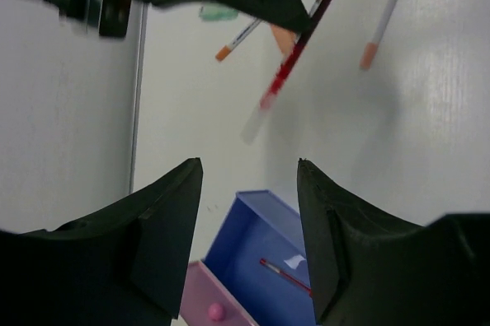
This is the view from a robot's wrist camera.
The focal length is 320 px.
### Does the end effector need a leftward or rightward shift to align with the held pen near (295, 54)?
Options: left | right
right

### Which is nearer the gripper: the blue container near (254, 247), or the pink container near (201, 293)?
Options: the pink container | the blue container
the pink container

### right shift needed to reach the thin red pen near (283, 273)?
Options: No | Yes
Yes

### The thin red pen near (283, 273): how far in front of the fingers, along the direction the hand points?
Options: 0.051m | 0.089m
0.051m

### What distance along the pointing axis separates the jaws from the held pen near (295, 54)?
Options: 0.113m | 0.058m
0.113m

